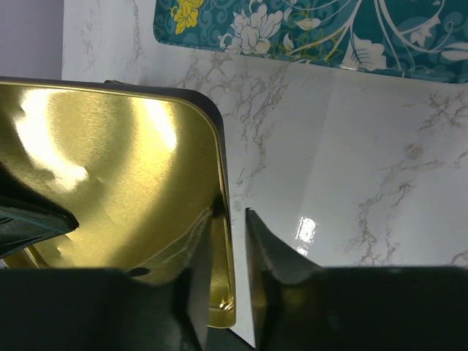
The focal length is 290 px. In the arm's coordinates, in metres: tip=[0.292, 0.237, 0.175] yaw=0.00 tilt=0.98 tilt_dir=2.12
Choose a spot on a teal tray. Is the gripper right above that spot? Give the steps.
Teal tray: pixel (414, 39)
Going straight down, the gripper lands at: (333, 186)
Error right in the picture ≈ 0.065 m
Error up in the picture ≈ 0.120 m
Picture right, in the arm's axes = (cos(yaw), sin(yaw)) = (cos(0.00), sin(0.00)) = (1.000, 0.000)
Picture up, in the arm's axes = (-sin(yaw), cos(yaw)) = (0.000, 1.000)
Move = error right * picture right + error up * picture up = 0.065 * (1.000, 0.000) + 0.120 * (0.000, 1.000) = (0.065, 0.120) m
Target = tip + move = (0.292, 0.237) + (0.065, 0.120) = (0.357, 0.357) m
Distance to move = sqrt(0.065^2 + 0.120^2) = 0.136 m
Lined up (within 0.02 m)? 0.136 >= 0.02, so no
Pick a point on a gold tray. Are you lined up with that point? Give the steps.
Gold tray: pixel (129, 156)
Going straight down, the gripper lands at: (333, 186)
Error right in the picture ≈ -0.044 m
Error up in the picture ≈ 0.031 m
Picture right, in the arm's axes = (cos(yaw), sin(yaw)) = (cos(0.00), sin(0.00)) = (1.000, 0.000)
Picture up, in the arm's axes = (-sin(yaw), cos(yaw)) = (0.000, 1.000)
Move = error right * picture right + error up * picture up = -0.044 * (1.000, 0.000) + 0.031 * (0.000, 1.000) = (-0.044, 0.031) m
Target = tip + move = (0.292, 0.237) + (-0.044, 0.031) = (0.248, 0.268) m
Distance to move = sqrt((-0.044)^2 + 0.031^2) = 0.054 m
Lined up (within 0.02 m)? 0.054 >= 0.02, so no
